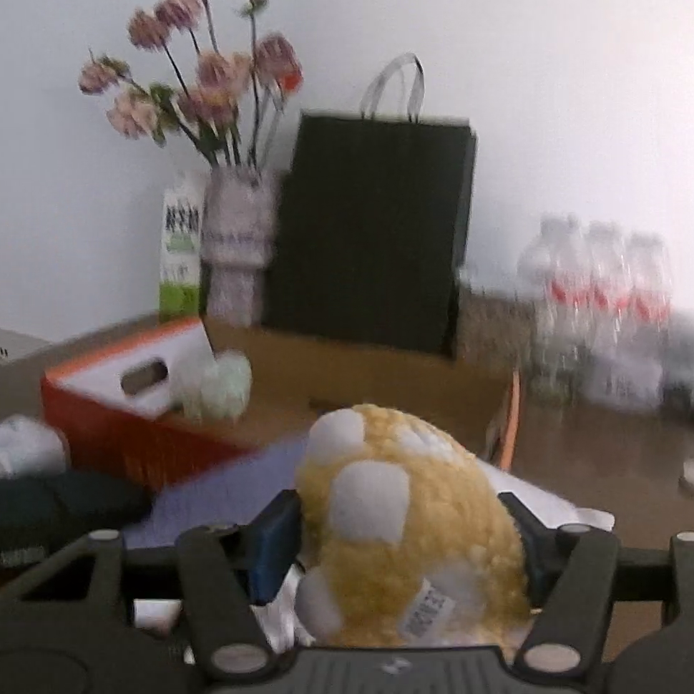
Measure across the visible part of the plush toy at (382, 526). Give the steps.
Actual size ≈ 4.7 cm
Edge pixels: (304, 523), (517, 533)
Size in pixels = √((517 − 304)² + (533 − 523)²) = 213 px
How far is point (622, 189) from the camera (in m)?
0.700
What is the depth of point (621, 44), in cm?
63.3
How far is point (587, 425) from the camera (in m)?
0.585
